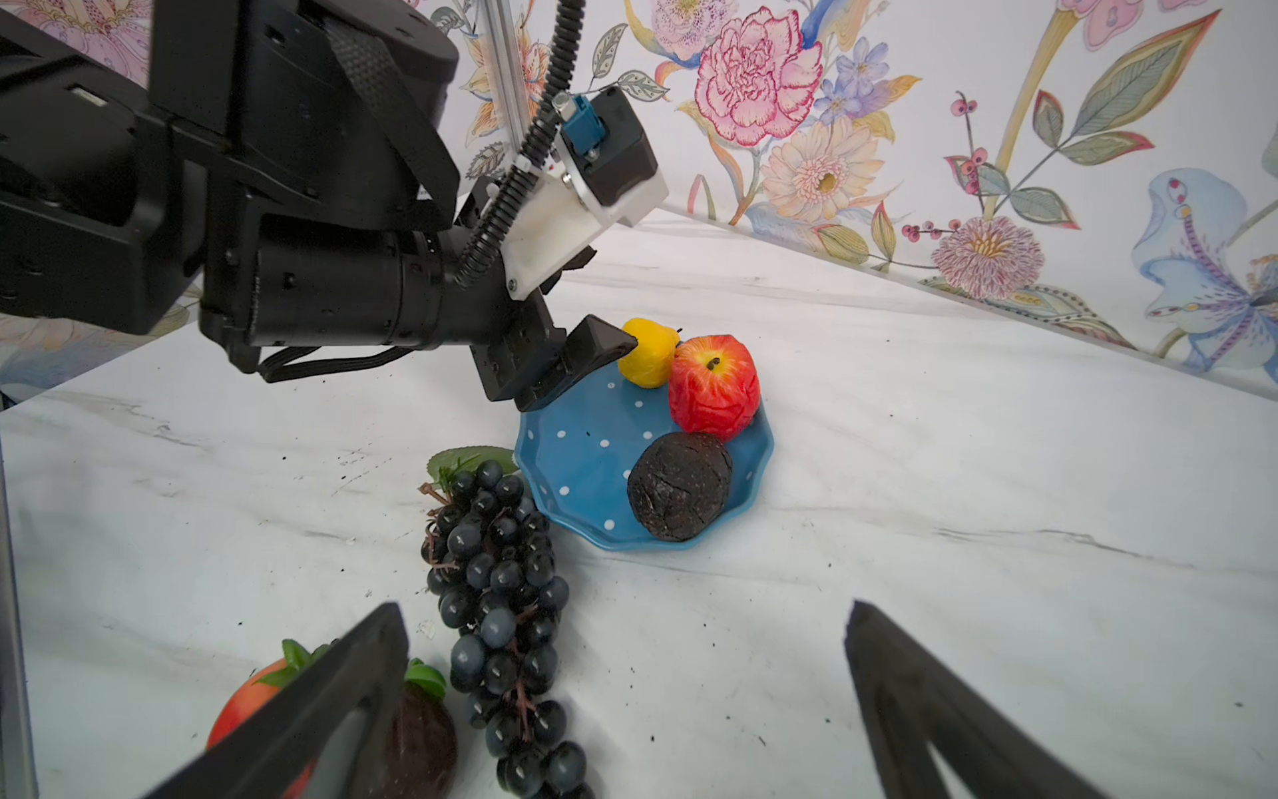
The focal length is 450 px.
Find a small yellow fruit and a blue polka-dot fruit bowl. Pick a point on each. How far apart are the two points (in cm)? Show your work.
Small yellow fruit: at (645, 367), depth ~ 36.2 cm
Blue polka-dot fruit bowl: at (583, 439), depth ~ 36.2 cm
Offset across the image ~ 7.4 cm
Depth offset = 36.2 - 36.2 = 0.0 cm
Total distance = sqrt(offset across the image**2 + depth offset**2) = sqrt(7.4**2 + 0.0**2) = 7.4 cm
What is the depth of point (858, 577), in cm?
28.4
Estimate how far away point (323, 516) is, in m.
0.34
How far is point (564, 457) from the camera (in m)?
0.35
